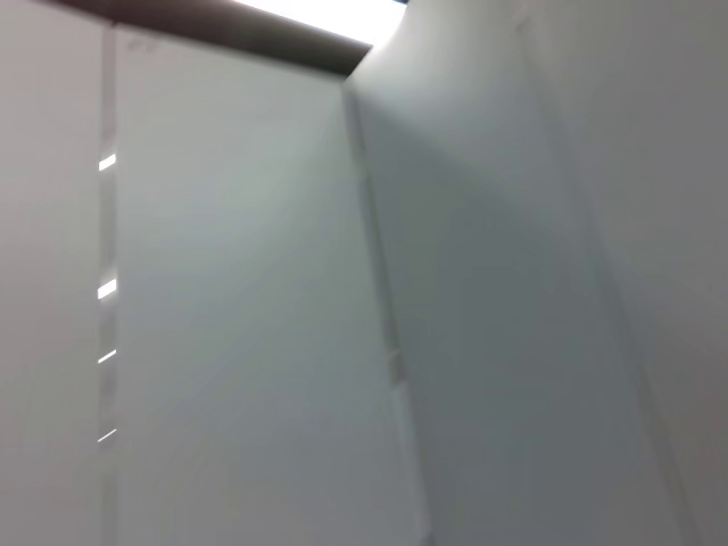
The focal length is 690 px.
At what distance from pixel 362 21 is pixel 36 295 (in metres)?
0.891

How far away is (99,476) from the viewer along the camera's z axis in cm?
80.9

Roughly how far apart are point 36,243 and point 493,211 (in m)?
0.586

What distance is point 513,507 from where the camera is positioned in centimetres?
85.8

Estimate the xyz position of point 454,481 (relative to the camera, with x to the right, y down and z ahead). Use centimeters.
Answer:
(11.6, 29.0, 96.8)

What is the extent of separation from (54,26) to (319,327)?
57.3 centimetres

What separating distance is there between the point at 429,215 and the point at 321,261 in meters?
0.190

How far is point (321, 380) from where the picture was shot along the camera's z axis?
102.6 cm

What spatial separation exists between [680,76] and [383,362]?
604mm

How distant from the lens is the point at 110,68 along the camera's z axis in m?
1.014

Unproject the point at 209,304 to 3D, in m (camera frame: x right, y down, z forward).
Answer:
(-0.227, 0.042, 0.968)

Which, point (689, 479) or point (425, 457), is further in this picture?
point (425, 457)

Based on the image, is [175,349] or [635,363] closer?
[635,363]

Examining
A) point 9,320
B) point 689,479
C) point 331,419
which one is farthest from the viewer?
point 331,419

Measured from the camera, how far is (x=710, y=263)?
652 millimetres

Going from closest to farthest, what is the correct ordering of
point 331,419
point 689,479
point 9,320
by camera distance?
point 689,479, point 9,320, point 331,419

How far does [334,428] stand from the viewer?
100.8 centimetres

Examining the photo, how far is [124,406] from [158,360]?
0.074 m

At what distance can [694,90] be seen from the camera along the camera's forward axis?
678mm

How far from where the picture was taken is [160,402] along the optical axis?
879 mm

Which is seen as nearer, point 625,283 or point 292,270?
point 625,283

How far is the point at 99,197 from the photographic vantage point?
934 mm

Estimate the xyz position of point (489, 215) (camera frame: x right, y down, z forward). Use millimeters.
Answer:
(160, -80, 937)
